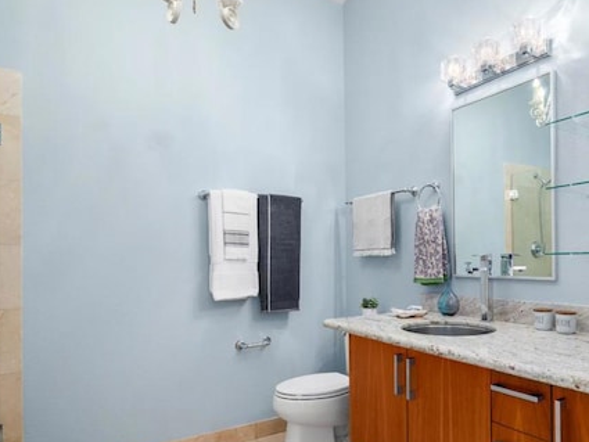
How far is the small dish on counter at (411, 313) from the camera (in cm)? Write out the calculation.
Edge pixels: (390, 313), (427, 311)
Real size ≈ 19.4 cm
Apparent size = √((427 − 390)² + (313 − 311)²) = 37 px
Focal length ≈ 430 px
Depth = focal length × real size ÷ apparent size = 430 × 19.4 ÷ 37 = 225.5 cm
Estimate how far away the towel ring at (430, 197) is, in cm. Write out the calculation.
Edge pixels: (428, 183), (428, 207)
Real size ≈ 14.0 cm
Apparent size = 207 − 183 = 24 px
Depth = focal length × real size ÷ apparent size = 430 × 14.0 ÷ 24 = 250.8 cm
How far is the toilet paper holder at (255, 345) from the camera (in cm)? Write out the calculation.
Edge pixels: (234, 346), (272, 341)
Real size ≈ 23.8 cm
Apparent size = √((272 − 234)² + (346 − 341)²) = 38 px
Depth = focal length × real size ÷ apparent size = 430 × 23.8 ÷ 38 = 269.3 cm
